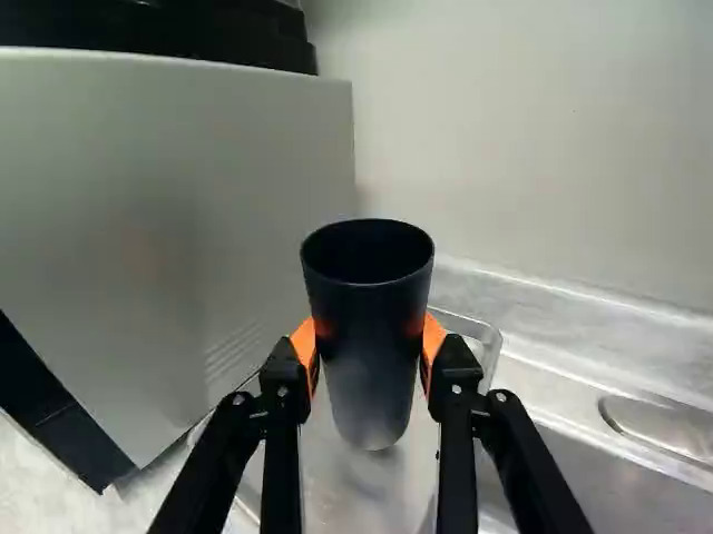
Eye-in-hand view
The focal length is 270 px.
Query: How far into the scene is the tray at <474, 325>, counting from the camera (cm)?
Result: 38.4 centimeters.
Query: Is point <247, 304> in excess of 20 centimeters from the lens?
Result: yes
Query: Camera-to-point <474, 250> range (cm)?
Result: 40.1 centimeters from the camera.
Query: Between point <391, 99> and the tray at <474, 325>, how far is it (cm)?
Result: 34.0 centimeters or so.
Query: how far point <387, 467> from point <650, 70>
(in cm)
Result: Roughly 44.9 centimeters.
